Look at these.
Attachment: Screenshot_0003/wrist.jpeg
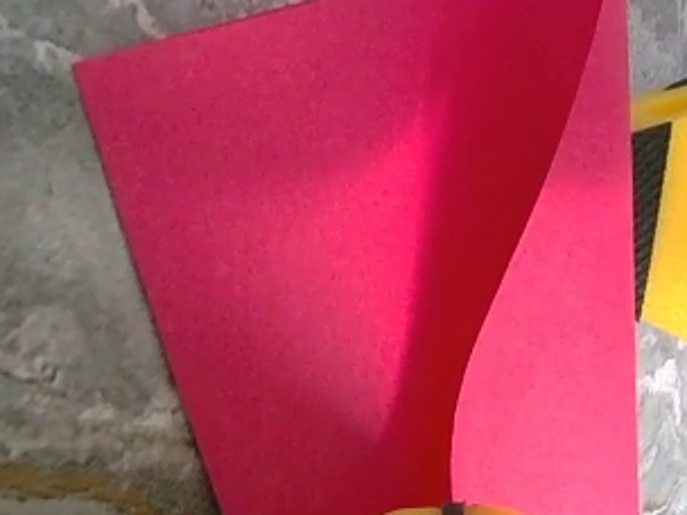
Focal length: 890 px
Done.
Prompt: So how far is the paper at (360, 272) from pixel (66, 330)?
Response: 3 centimeters

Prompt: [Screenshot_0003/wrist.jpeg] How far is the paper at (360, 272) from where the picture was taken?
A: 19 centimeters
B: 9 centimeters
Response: B

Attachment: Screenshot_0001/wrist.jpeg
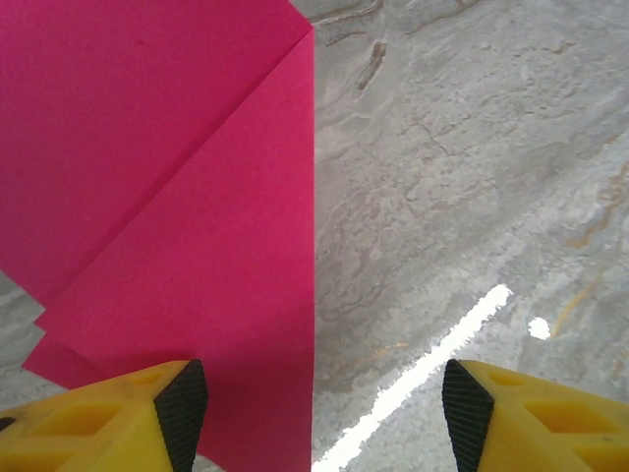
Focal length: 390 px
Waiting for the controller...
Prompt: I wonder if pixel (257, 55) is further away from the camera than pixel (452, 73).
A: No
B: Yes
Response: A

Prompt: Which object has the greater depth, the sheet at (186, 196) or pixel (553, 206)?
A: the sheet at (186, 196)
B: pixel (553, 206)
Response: B

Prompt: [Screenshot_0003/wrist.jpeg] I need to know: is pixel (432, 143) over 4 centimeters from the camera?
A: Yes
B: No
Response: A

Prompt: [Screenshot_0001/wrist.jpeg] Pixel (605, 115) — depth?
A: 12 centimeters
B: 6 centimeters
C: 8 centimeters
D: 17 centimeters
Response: D

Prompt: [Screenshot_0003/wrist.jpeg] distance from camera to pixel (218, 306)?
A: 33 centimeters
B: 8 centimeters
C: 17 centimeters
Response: B

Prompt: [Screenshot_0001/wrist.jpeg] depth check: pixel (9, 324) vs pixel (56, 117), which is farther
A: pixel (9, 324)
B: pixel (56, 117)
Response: A

